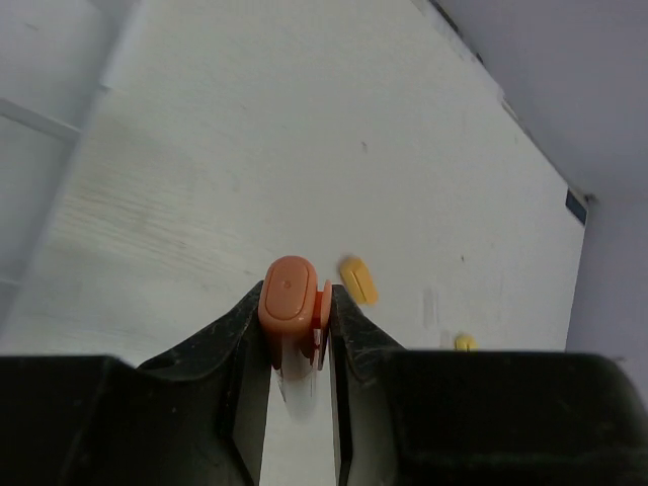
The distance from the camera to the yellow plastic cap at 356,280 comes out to 35.2 cm.
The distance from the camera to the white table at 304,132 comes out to 32.8 cm.
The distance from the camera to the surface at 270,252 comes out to 31.4 cm.
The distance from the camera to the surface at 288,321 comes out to 11.1 cm.
